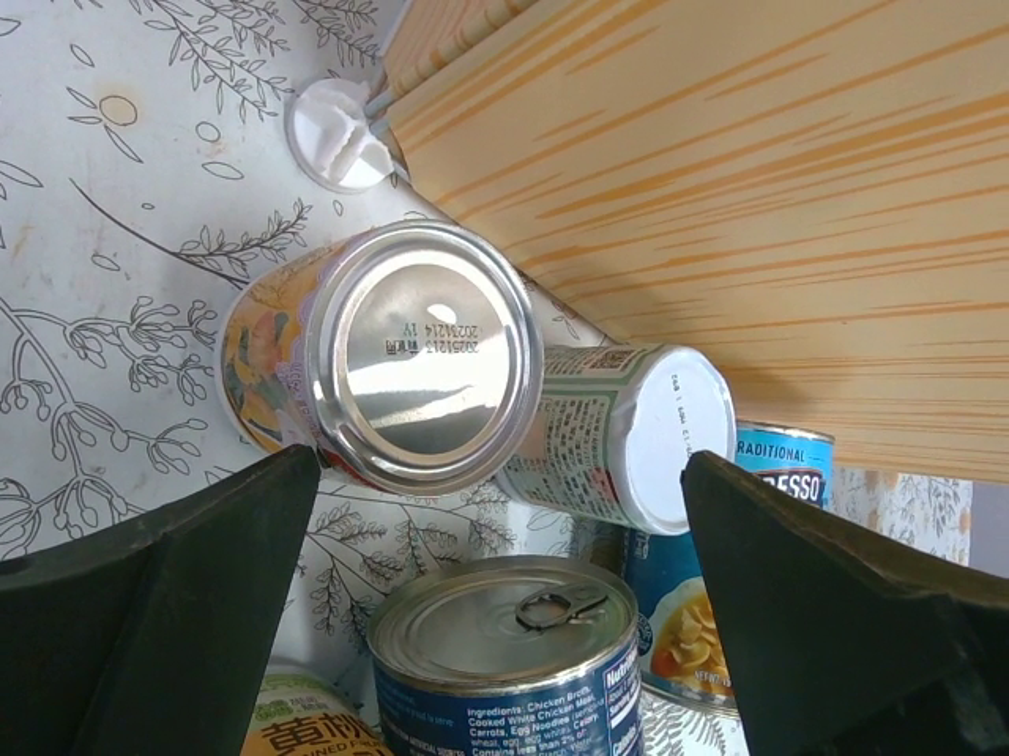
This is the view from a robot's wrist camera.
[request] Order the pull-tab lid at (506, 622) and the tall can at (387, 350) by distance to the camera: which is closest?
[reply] tall can
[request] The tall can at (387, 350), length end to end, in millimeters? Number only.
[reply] 86
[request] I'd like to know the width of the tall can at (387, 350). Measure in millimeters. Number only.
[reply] 59
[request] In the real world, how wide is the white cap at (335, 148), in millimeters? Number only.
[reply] 26
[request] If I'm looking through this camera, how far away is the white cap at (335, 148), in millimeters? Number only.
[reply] 190
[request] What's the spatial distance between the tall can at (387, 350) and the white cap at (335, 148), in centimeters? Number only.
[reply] 9.2
